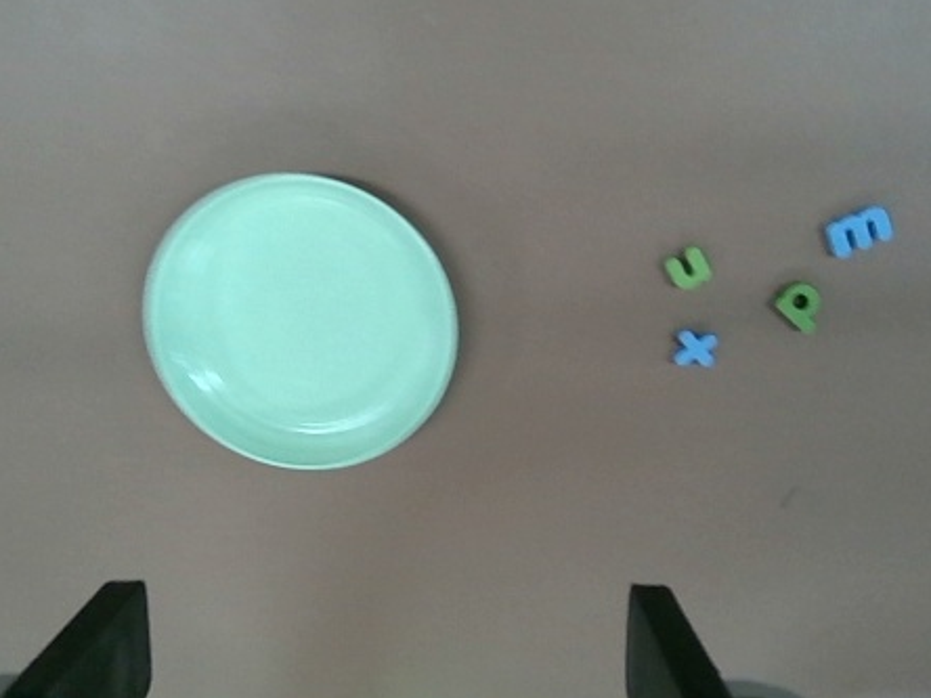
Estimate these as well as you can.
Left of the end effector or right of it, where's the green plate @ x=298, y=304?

Left

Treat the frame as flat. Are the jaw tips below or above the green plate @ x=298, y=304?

Below

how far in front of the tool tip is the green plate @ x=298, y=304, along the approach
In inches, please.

15 inches

